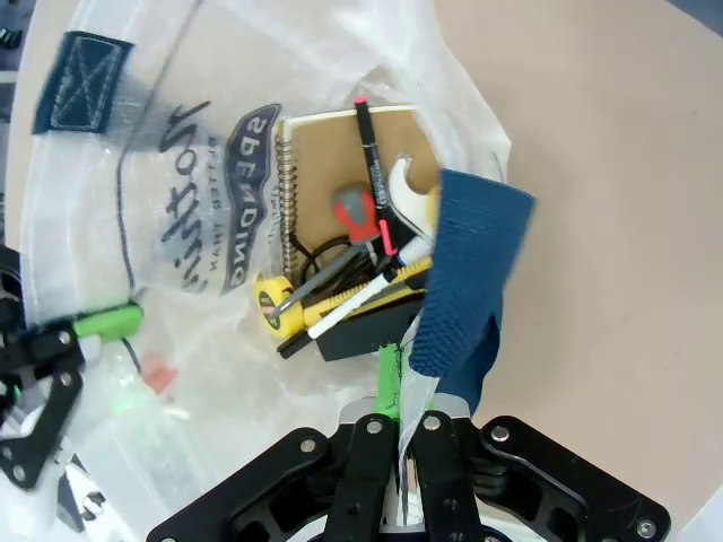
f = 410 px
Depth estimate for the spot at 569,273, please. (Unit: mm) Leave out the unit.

360

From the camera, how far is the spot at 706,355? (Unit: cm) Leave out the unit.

32.2

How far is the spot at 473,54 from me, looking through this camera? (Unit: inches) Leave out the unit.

13.4

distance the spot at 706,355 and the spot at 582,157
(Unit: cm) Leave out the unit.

25.7

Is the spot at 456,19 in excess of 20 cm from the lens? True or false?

True

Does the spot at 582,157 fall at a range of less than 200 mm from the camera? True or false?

False

